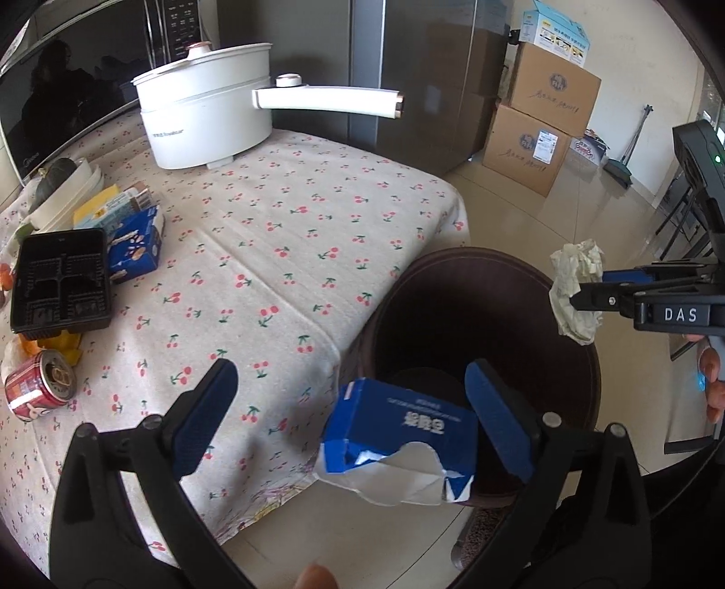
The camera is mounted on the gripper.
Operator: Find which of the surface at (302, 308) and the surface at (409, 363) lies farther from the camera.
Robot: the surface at (409, 363)
Operator: How much distance lies between the surface at (409, 363) and the surface at (485, 272), point to point? No need to be exact. Don't use digits.
Robot: twenty-three centimetres
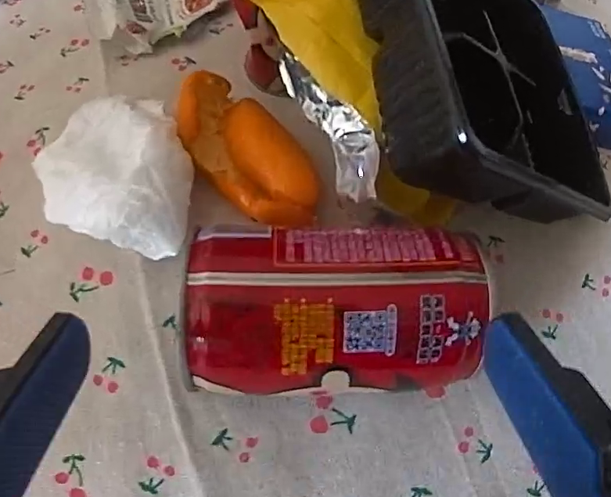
Operator: Find which of the surface at (164, 167) and the surface at (474, 332) lies farther from the camera.
Robot: the surface at (164, 167)
Operator: How much distance lies between the surface at (420, 484) and the surface at (205, 465), point to point? No need to be exact. Don't use digits.
Robot: seven centimetres
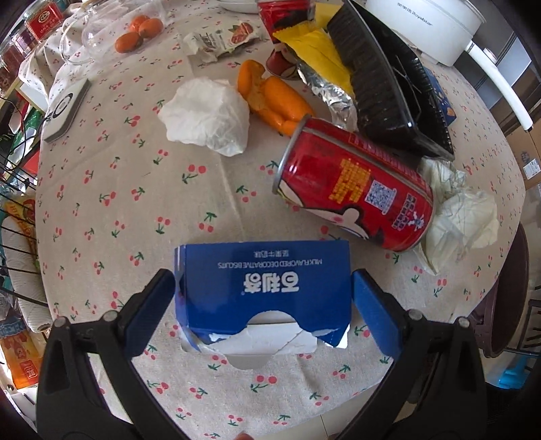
Operator: Find which of the surface at (338, 302) and the surface at (277, 67) lies farther from the camera.
Robot: the surface at (277, 67)
Operator: How much distance lies between the surface at (103, 225) and the surface at (216, 285), point to point? No need to be exact. Don't use digits.
Robot: eleven centimetres
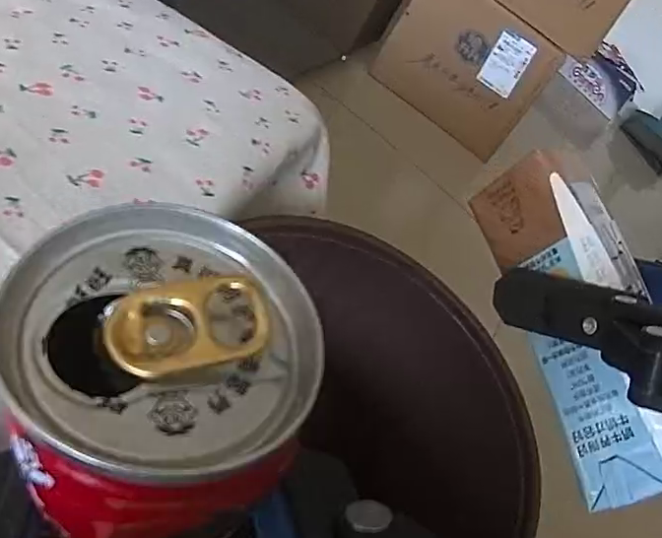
Operator: Find which of the surface at (115, 336) and the surface at (306, 103) lies farther from the camera.
Robot: the surface at (306, 103)
Operator: How much distance lies between the surface at (519, 76) and the surface at (315, 9), point to point? No need to be exact. Don't use digits.
Robot: fifty-one centimetres
